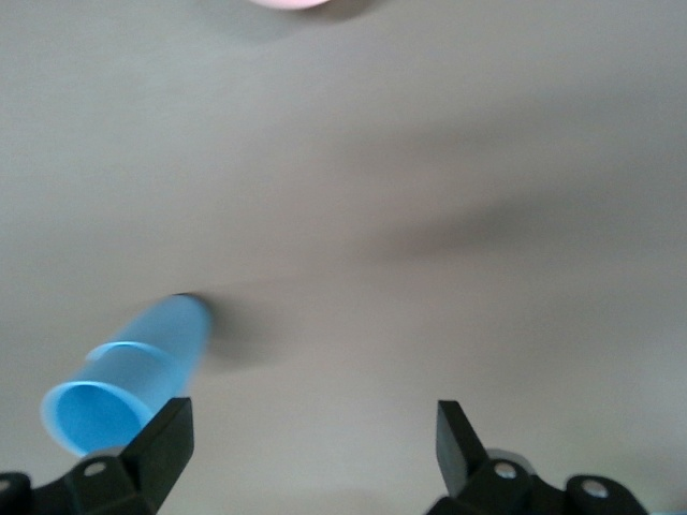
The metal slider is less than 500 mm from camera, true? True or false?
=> not in frame
Give a pixel on the nested cups, and its distance along the optical axis in millimeters.
=> <130, 376>, 288 mm
